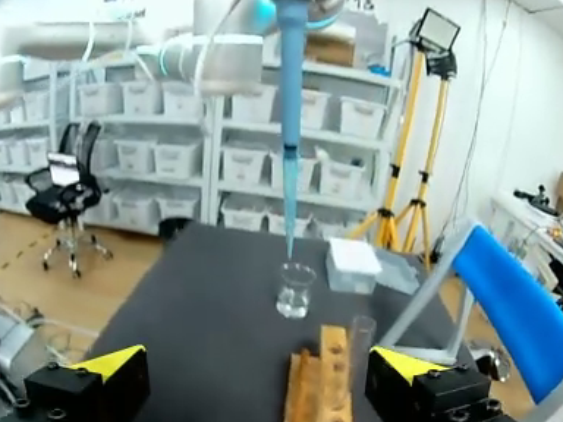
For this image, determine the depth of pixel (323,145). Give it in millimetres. roughly 2257 mm
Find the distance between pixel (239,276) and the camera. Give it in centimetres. roughly 66.6 cm
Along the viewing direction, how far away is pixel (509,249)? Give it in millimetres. roughly 2418 mm
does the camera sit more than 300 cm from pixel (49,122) nope
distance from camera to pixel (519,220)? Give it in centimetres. roughly 175.1 cm
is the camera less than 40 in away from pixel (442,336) yep
